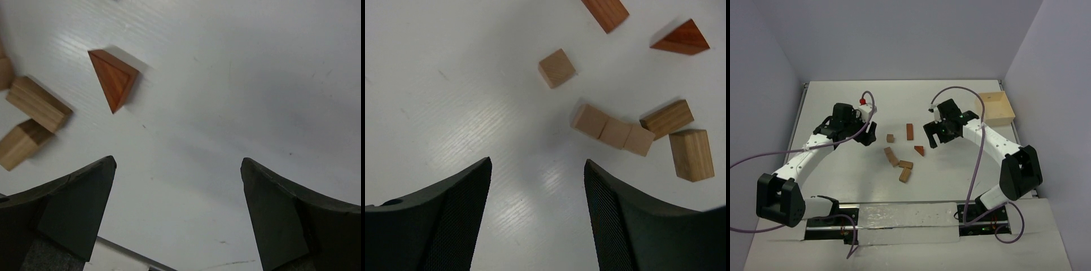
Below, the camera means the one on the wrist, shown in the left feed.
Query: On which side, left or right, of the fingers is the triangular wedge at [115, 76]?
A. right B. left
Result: B.
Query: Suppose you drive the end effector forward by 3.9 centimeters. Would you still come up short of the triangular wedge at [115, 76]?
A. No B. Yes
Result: B.
